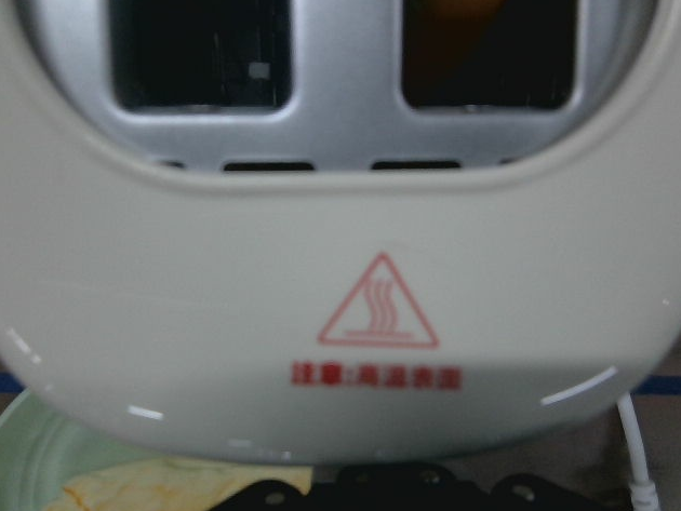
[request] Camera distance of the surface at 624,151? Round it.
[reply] 7 centimeters
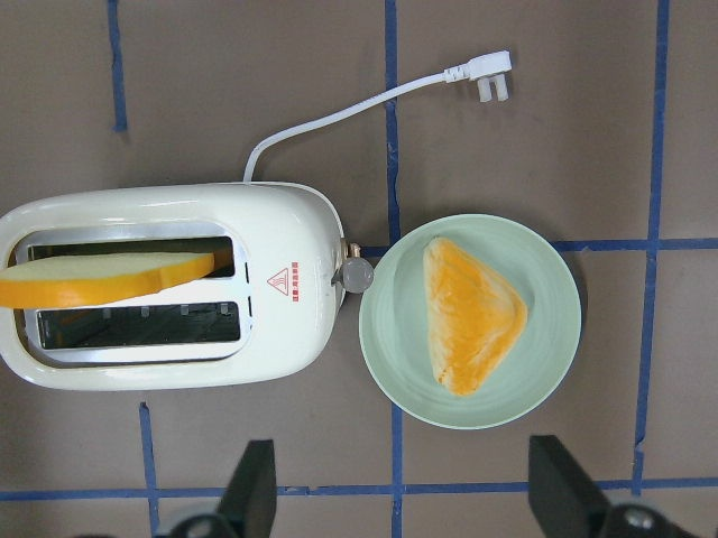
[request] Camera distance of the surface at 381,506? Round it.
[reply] 52 centimeters
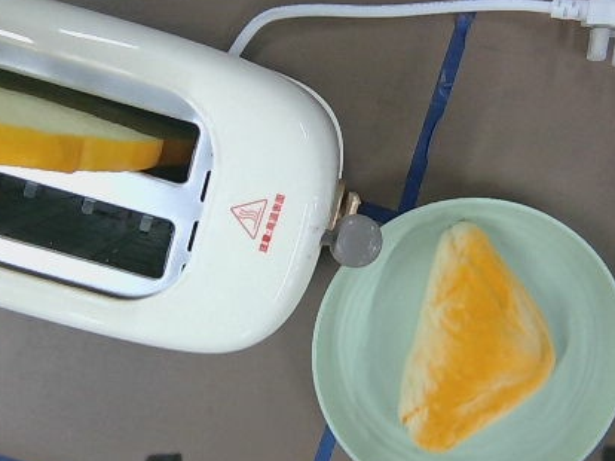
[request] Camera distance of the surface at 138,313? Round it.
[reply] 29 centimeters
